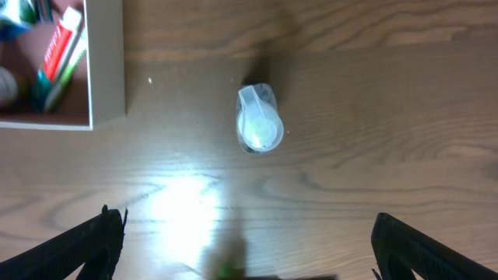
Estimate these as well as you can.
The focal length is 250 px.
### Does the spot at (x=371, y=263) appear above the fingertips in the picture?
no

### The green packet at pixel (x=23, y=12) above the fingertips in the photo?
yes

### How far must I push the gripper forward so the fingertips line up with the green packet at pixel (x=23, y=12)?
approx. 0.259 meters

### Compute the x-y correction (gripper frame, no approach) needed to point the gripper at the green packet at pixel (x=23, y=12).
left by 0.266 meters / up by 0.084 meters

